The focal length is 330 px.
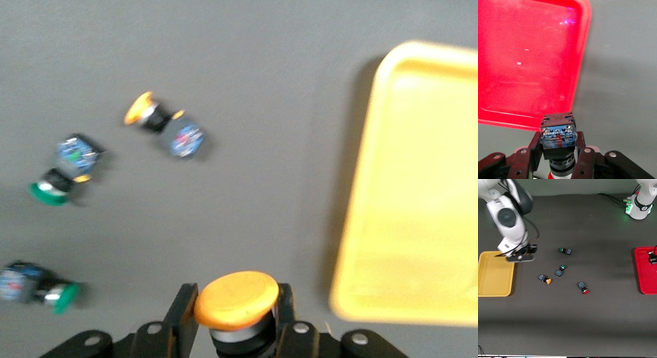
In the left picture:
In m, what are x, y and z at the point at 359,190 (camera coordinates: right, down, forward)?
(0.136, 0.013, 0.374)

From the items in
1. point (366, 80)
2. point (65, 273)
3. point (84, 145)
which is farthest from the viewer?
point (65, 273)

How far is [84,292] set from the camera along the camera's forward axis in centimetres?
41.9

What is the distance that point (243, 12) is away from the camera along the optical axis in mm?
361

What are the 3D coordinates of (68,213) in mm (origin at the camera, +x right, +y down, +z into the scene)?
(-201, 41, 397)

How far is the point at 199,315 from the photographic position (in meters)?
0.142

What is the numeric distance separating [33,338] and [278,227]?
0.347 meters

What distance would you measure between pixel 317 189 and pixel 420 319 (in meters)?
0.227

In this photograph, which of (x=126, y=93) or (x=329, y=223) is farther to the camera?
(x=329, y=223)

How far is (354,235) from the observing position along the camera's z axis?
0.392 m

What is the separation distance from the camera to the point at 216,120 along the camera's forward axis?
1.260ft

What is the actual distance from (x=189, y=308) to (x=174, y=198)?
0.269 metres

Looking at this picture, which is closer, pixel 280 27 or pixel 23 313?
pixel 280 27

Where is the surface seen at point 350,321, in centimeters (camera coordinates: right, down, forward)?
(15.6, 19.9, 45.0)

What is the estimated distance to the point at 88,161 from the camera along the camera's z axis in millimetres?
360

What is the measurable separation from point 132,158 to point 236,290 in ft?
0.911

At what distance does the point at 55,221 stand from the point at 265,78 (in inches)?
11.65

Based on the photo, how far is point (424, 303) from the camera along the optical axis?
43.8cm

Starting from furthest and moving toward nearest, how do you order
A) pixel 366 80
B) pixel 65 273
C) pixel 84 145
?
pixel 65 273 > pixel 366 80 > pixel 84 145

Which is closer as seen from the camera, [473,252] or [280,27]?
[280,27]

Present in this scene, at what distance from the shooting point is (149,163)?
15.37 inches

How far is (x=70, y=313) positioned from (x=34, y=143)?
0.216m

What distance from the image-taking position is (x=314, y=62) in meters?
0.375
